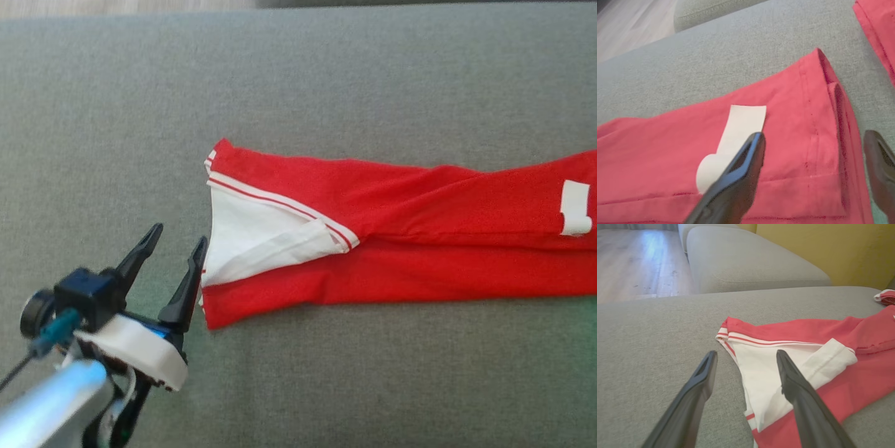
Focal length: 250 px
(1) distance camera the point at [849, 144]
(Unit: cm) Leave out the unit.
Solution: 12.5
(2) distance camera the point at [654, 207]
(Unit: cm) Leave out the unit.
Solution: 15.9
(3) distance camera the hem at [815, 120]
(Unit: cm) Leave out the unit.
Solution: 13.1
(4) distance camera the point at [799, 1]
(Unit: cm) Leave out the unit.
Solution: 27.5
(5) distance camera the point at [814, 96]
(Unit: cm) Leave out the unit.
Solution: 14.0
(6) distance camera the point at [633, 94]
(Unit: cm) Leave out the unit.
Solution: 28.7
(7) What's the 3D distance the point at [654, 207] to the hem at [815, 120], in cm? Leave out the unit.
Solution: 10.8
